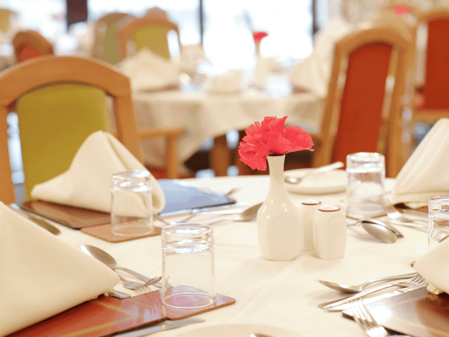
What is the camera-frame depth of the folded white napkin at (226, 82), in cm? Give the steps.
Edges: (205, 87), (242, 87)
Physical size across the view ≈ 16.5 cm
Size in pixels = 242 − 205 = 37 px
Focal length ≈ 670 px
Distance = focal length × physical size ÷ size in pixels = 670 × 16.5 ÷ 37 = 298.8 cm
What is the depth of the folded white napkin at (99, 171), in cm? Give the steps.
Edges: (34, 186), (163, 208)
Physical size across the view ≈ 25.7 cm
Size in pixels = √((163 − 34)² + (208 − 186)²) = 131 px
Distance = focal length × physical size ÷ size in pixels = 670 × 25.7 ÷ 131 = 131.4 cm
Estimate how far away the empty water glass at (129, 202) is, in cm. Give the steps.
Edges: (130, 170), (132, 235)
Physical size across the view ≈ 11.3 cm
Size in pixels = √((132 − 130)² + (235 − 170)²) = 65 px
Distance = focal length × physical size ÷ size in pixels = 670 × 11.3 ÷ 65 = 116.5 cm
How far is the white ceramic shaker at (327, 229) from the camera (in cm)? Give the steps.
Edges: (329, 205), (329, 259)
Physical size across the view ≈ 8.1 cm
Size in pixels = 259 − 205 = 54 px
Distance = focal length × physical size ÷ size in pixels = 670 × 8.1 ÷ 54 = 100.5 cm
